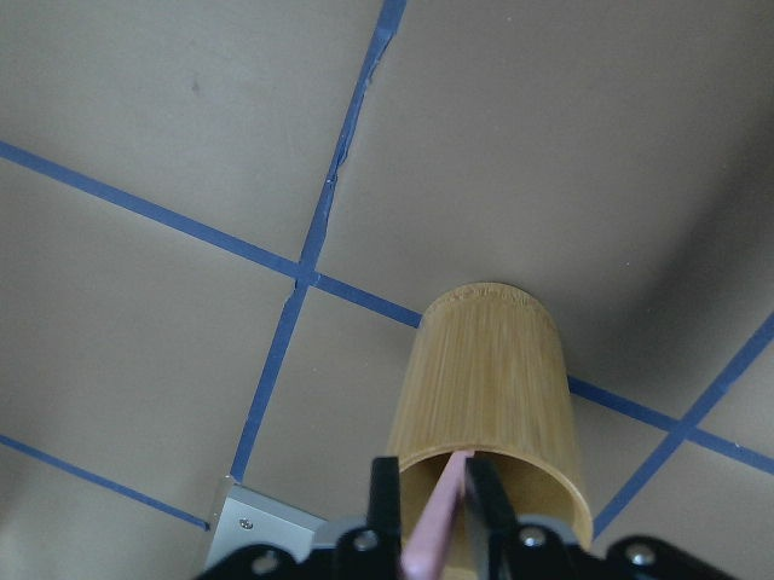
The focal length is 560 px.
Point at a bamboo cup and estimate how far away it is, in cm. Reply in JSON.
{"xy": [485, 386], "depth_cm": 22.2}
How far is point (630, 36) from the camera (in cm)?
23.9
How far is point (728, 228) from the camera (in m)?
0.268
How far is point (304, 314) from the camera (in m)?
0.334
